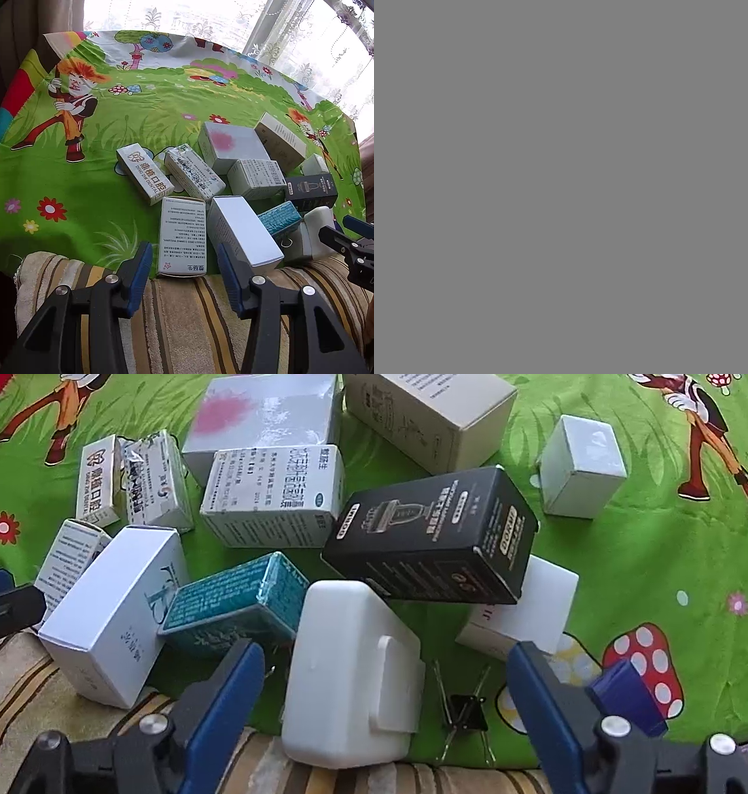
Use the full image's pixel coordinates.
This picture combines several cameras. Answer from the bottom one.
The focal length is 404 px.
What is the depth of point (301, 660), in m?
0.12
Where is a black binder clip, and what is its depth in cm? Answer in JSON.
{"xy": [462, 707], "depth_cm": 15.7}
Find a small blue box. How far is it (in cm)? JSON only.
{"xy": [632, 691], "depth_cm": 15.6}
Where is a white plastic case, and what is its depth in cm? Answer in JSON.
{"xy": [353, 671], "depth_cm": 11.6}
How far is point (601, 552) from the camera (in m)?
0.21
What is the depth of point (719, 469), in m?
0.24
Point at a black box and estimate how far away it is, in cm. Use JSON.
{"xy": [434, 535], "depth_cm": 14.3}
